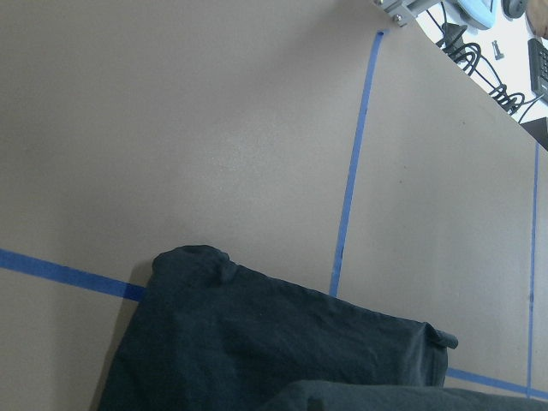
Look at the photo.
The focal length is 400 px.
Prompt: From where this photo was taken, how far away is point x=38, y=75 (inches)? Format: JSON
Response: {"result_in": 9.9}

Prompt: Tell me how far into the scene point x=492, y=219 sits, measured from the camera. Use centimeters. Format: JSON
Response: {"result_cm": 55.5}

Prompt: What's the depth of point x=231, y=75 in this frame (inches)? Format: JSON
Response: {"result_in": 13.2}

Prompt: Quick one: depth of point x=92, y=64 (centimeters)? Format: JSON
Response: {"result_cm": 27.1}

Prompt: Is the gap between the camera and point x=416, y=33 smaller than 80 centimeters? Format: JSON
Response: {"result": true}

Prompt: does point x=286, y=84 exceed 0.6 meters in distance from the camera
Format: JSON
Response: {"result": false}

